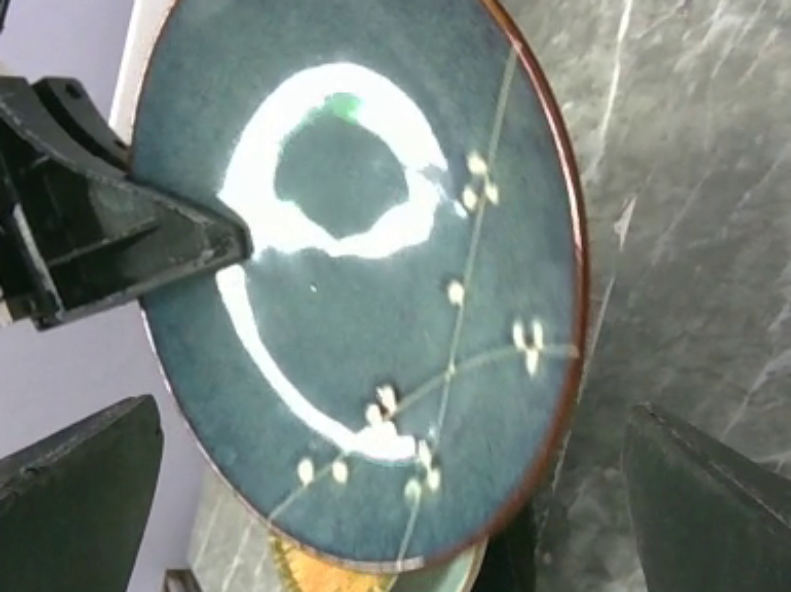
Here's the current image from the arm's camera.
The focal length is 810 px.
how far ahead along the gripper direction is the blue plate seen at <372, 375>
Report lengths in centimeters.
About 8.1 cm along the axis.
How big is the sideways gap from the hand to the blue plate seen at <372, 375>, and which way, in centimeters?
Looks like 0.9 cm to the left.
